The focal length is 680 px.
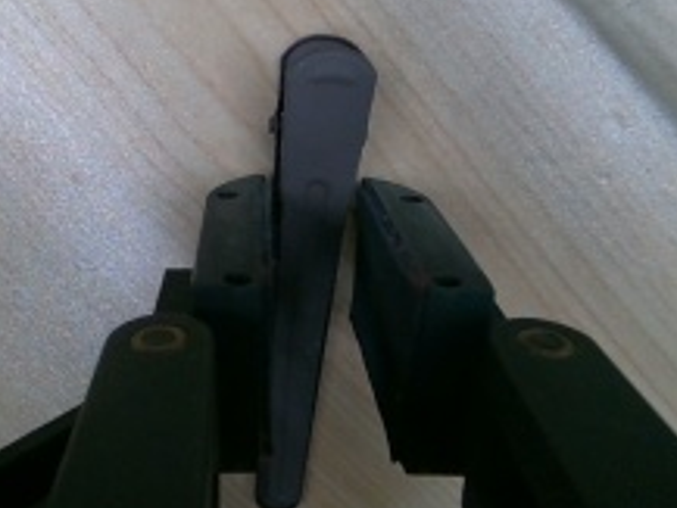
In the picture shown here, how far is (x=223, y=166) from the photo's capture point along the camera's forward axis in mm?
104

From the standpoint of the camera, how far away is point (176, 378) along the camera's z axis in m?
0.065

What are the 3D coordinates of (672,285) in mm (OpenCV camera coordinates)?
(54, 5, 118)

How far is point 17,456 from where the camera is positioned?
6.3 centimetres

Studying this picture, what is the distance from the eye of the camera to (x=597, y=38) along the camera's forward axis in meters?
0.106

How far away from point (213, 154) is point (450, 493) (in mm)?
72

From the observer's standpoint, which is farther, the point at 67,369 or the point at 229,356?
the point at 67,369

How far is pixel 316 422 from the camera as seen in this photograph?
112mm

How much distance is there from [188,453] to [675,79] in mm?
93

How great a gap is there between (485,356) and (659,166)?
0.185ft

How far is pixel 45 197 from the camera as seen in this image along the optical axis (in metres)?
0.102

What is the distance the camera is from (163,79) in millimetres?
99

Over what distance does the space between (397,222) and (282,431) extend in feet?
0.121

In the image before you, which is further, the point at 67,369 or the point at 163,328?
the point at 67,369

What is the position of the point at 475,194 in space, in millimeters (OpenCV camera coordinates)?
(21, -9, 110)

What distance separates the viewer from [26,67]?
96 millimetres

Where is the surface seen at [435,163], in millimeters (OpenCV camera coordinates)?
(15, -14, 108)

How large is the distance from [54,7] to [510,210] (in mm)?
77

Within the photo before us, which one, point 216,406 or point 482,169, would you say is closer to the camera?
point 216,406

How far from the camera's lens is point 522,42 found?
0.105 m
